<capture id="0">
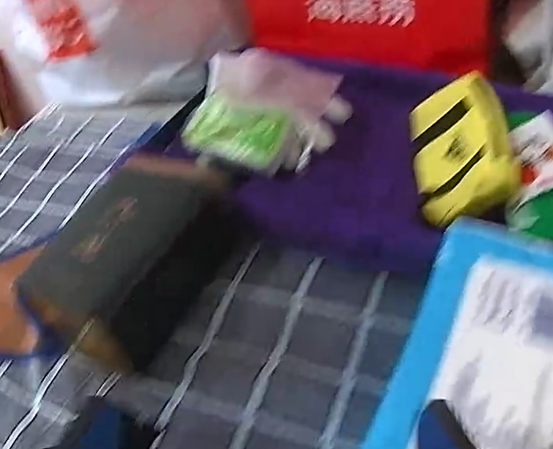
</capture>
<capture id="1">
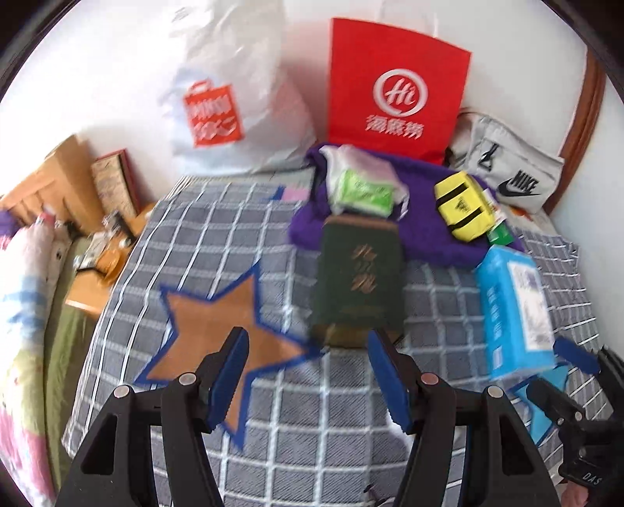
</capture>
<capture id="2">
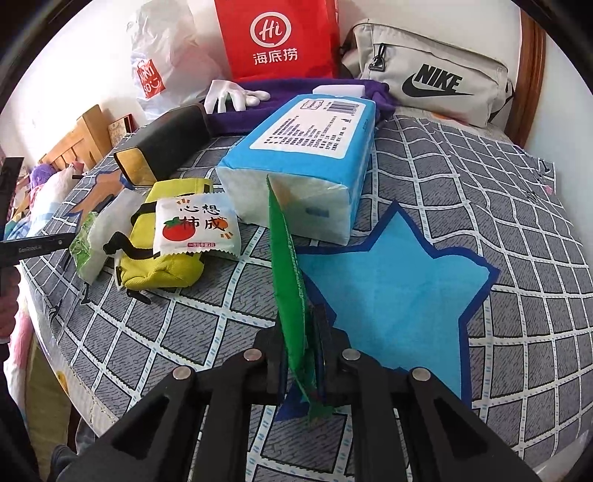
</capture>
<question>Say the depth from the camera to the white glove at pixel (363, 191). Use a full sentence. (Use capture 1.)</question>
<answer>The camera sees the white glove at pixel (363, 191) at a depth of 0.284 metres.</answer>
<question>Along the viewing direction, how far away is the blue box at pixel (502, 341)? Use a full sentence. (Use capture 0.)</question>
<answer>The depth of the blue box at pixel (502, 341) is 0.186 metres.</answer>
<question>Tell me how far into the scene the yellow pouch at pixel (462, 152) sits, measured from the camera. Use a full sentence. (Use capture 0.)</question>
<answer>From the lens, the yellow pouch at pixel (462, 152) is about 0.309 metres away.</answer>
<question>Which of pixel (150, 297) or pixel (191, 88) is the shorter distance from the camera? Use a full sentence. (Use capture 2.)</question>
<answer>For pixel (150, 297) versus pixel (191, 88), closer to the camera is pixel (150, 297).</answer>
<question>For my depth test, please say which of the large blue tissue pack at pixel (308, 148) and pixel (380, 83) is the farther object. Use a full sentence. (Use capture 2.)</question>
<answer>From the camera's viewpoint, the farther of the large blue tissue pack at pixel (308, 148) and pixel (380, 83) is pixel (380, 83).</answer>
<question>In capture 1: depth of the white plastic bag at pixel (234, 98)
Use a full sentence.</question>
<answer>In camera coordinates, the white plastic bag at pixel (234, 98) has a depth of 0.237 metres.</answer>
